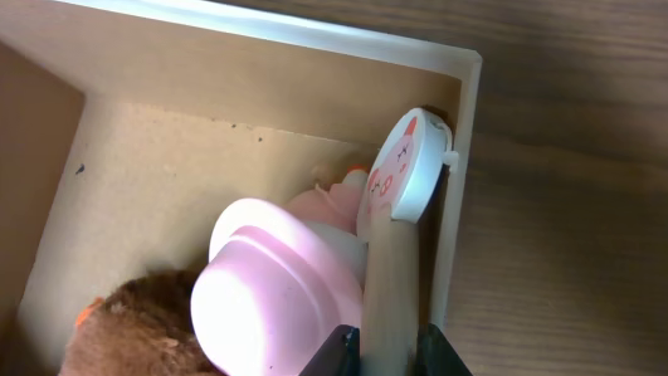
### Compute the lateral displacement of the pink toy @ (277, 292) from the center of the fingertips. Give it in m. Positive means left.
0.029

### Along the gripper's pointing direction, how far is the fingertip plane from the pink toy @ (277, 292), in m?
0.020

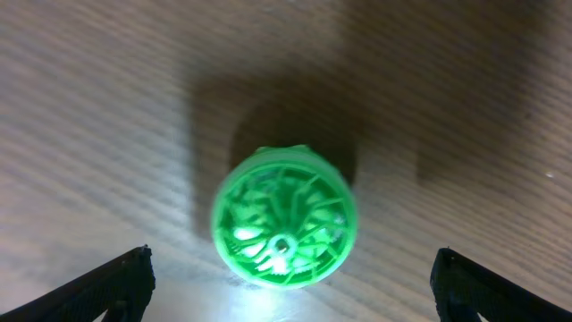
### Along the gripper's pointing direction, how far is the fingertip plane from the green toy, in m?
0.008

